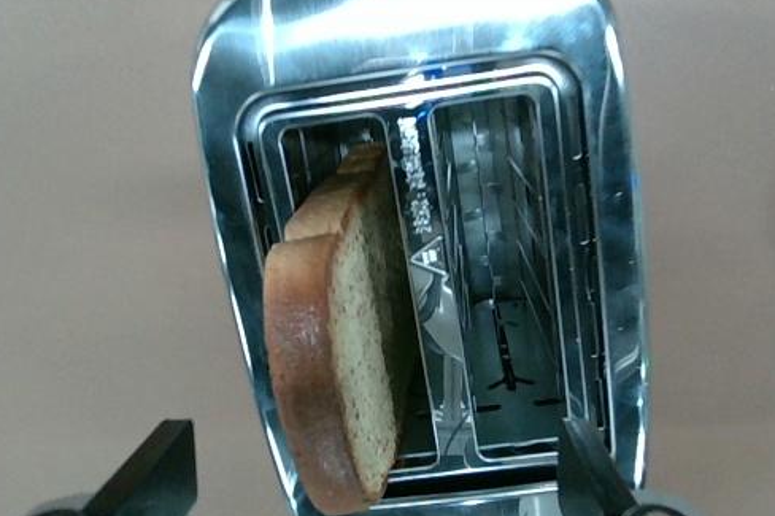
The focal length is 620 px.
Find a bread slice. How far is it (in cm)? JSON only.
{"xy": [340, 326], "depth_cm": 19.0}
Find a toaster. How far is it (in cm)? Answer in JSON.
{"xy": [461, 50], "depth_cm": 20.0}
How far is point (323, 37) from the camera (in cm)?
20.0
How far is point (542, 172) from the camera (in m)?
0.215
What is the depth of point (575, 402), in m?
0.233
